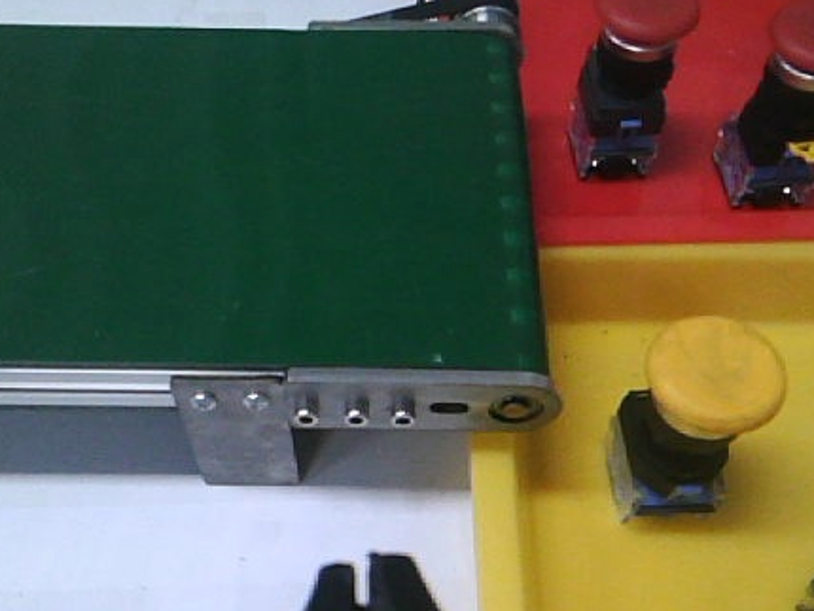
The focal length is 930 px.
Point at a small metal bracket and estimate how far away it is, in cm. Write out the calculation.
Position in the image: (237, 418)
Opposite edges: (186, 430), (290, 430)
Apparent size = 290 - 186 = 104 px
Real size ~ 3.3 cm
Depth = focal length * real size / apparent size = 930 * 3.3 / 104 = 29.5 cm
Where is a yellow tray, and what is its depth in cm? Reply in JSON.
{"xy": [599, 604], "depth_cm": 30.3}
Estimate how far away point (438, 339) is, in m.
0.275
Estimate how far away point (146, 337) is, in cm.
27.6
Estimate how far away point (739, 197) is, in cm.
38.2
